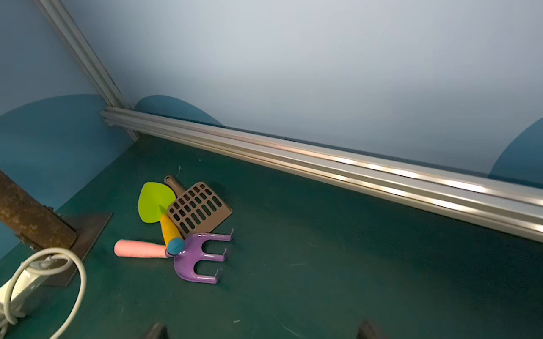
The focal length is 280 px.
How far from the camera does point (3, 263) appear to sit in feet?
1.833

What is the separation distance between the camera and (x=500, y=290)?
28.8cm

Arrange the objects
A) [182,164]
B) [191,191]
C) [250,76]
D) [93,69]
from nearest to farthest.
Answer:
1. [250,76]
2. [191,191]
3. [182,164]
4. [93,69]

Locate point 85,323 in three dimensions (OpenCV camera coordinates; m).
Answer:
(-0.273, 0.210, 0.395)

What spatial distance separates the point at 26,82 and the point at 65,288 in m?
0.422

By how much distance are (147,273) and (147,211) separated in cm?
13.2

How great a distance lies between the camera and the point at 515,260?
0.304m

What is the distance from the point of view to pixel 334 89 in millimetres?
365

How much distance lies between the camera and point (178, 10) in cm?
42.9

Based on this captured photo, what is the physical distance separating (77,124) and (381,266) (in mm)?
721

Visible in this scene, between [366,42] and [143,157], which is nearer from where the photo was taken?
[366,42]

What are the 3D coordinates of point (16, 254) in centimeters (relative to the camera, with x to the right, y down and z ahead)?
(-53.7, 16.8, 56.4)

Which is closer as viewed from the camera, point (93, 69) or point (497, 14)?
point (497, 14)

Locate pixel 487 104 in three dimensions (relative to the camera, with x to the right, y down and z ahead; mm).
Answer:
(200, -55, 278)

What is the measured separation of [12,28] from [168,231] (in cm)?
52.2

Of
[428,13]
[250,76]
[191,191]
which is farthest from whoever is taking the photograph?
[191,191]

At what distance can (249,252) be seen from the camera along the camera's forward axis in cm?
40.2

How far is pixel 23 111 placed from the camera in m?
0.589

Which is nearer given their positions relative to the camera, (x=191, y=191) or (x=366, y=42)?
(x=366, y=42)

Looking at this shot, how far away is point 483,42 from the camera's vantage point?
0.252 m

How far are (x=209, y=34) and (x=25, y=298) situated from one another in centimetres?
48.9

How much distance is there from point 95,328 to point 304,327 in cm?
30.0

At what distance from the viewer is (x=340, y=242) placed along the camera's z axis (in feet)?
1.223
